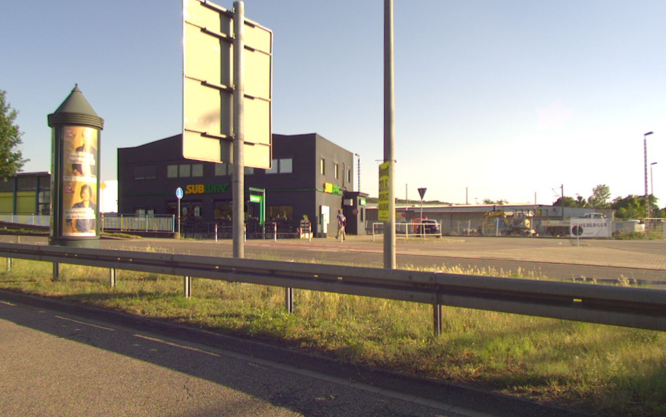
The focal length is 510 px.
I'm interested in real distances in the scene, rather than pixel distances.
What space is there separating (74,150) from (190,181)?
2470 centimetres

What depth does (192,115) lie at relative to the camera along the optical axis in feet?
30.8

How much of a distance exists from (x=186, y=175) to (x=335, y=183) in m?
11.9

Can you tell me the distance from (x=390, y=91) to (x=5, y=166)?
34609 millimetres

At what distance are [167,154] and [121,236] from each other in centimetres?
1472

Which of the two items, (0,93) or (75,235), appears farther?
(0,93)

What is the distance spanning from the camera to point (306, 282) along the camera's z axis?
19.1 ft

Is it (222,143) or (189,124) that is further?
(222,143)

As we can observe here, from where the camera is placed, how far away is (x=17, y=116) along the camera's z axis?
3416cm

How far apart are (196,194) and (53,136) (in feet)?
79.5

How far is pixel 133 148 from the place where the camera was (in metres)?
41.4

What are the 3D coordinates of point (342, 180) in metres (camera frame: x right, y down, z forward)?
(0.71, -2.32, 44.06)

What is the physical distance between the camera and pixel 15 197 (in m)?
51.3

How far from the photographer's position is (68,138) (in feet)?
50.6

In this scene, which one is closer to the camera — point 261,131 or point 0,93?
point 261,131

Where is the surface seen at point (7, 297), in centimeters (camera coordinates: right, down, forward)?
(-570, 152, 853)

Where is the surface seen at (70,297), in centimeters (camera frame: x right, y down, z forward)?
(-429, 141, 801)

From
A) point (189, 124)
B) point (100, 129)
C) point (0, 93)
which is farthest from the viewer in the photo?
point (0, 93)

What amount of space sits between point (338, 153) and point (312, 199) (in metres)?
7.18

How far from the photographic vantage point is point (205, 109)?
31.7 feet

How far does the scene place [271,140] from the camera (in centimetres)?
1130

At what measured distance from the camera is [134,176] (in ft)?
137

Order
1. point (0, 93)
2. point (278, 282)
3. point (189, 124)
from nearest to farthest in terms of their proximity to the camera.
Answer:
point (278, 282), point (189, 124), point (0, 93)
